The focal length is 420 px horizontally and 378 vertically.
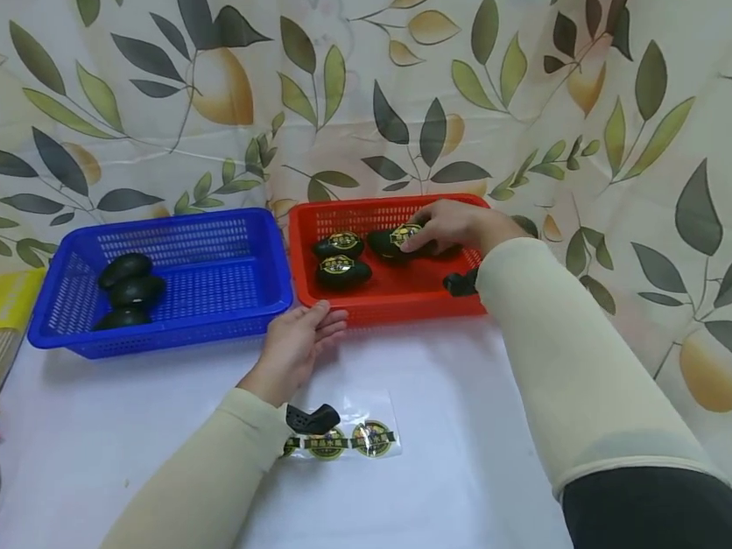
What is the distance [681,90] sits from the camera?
1.642ft

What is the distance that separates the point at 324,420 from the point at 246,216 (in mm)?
431

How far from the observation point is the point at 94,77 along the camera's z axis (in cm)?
48.3

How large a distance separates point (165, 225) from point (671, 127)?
0.713 metres

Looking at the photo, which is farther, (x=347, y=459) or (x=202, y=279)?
(x=202, y=279)

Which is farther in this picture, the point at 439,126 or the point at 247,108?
the point at 439,126

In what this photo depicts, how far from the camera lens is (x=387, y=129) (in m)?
0.653

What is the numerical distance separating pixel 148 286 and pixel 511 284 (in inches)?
20.97

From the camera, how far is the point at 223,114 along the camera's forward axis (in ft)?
1.896

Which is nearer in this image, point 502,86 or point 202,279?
point 502,86

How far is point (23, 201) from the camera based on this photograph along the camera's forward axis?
0.577 meters

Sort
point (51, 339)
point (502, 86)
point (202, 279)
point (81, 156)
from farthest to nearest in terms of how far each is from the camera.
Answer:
point (202, 279)
point (502, 86)
point (81, 156)
point (51, 339)

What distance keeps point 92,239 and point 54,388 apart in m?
0.271

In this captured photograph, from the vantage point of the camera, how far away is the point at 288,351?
46.9cm

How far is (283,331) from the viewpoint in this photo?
1.610ft

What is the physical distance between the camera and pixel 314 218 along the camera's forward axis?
2.428 feet

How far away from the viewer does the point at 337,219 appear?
0.758 m

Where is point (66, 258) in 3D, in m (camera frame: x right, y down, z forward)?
(-0.463, -0.027, 0.597)

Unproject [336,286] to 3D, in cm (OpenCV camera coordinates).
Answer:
(-5.1, 2.3, 71.0)

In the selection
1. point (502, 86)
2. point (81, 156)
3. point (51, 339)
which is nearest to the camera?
point (51, 339)

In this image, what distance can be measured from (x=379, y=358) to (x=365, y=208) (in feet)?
0.979

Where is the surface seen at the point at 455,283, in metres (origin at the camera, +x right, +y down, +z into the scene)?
(0.109, 0.012, 0.538)

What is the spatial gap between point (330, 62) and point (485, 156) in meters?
0.315
